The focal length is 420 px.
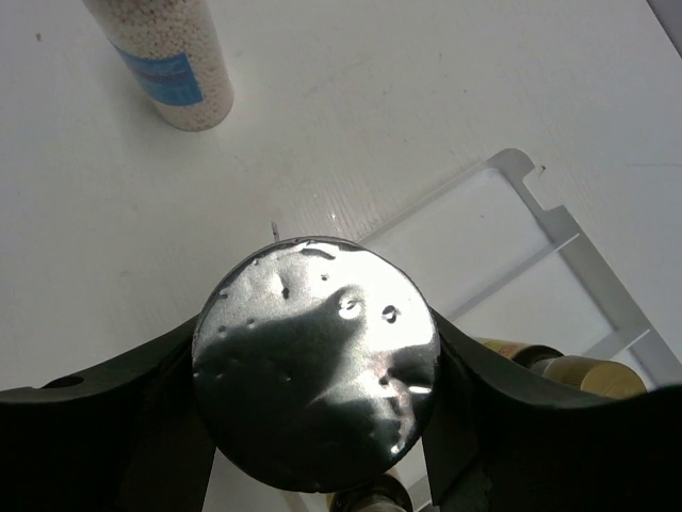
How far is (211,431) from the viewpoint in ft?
0.28

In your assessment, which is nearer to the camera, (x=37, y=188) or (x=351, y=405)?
(x=351, y=405)

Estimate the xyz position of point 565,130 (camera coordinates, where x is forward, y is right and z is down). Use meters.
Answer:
(0.341, 0.185, -0.108)

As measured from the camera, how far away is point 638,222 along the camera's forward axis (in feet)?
1.09

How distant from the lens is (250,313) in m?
0.09

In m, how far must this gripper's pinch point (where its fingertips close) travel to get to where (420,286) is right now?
0.17

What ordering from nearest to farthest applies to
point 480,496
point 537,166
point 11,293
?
point 480,496
point 11,293
point 537,166

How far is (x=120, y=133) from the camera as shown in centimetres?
31.3

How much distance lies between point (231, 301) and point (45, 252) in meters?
0.28

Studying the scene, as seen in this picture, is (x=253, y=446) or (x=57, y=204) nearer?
(x=253, y=446)

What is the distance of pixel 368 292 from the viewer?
9.3 cm

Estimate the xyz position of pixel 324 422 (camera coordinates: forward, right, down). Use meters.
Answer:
(0.086, -0.003, 0.033)

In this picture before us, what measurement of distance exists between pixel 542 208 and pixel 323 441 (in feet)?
0.94

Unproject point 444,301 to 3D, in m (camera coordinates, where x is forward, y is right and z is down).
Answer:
(0.307, 0.076, 0.029)

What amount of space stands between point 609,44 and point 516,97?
0.10m

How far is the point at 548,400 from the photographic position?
0.06 meters

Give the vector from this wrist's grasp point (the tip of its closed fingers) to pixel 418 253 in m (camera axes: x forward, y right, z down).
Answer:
(0.162, 0.064, -0.023)

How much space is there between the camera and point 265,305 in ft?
0.30

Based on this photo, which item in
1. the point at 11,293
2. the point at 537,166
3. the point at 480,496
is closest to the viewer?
the point at 480,496

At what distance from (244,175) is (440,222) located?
0.15 metres

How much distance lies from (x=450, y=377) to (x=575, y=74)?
360 mm

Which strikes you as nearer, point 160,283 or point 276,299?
point 276,299

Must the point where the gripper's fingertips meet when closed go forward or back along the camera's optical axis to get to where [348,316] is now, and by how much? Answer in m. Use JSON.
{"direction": "back", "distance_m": 0.058}

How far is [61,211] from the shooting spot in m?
0.30

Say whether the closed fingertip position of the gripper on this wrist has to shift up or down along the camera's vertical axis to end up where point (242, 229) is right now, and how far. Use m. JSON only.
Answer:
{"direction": "up", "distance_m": 0.040}

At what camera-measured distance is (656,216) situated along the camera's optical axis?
1.098 feet

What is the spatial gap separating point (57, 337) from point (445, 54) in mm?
366
